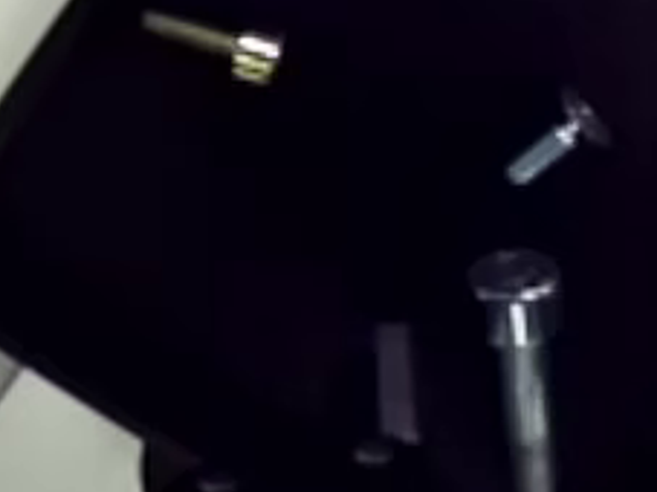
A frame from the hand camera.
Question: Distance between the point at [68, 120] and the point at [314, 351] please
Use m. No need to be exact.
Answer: It's about 0.06 meters.

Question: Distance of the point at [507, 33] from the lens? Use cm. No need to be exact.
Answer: Depth: 17 centimeters.

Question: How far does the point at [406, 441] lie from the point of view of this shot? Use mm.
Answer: Somewhere near 139 millimeters.

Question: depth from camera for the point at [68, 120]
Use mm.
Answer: 173 millimeters or so.

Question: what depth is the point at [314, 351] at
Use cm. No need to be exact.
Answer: About 19 centimeters from the camera.

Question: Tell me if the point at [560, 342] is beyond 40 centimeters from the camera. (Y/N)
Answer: N.

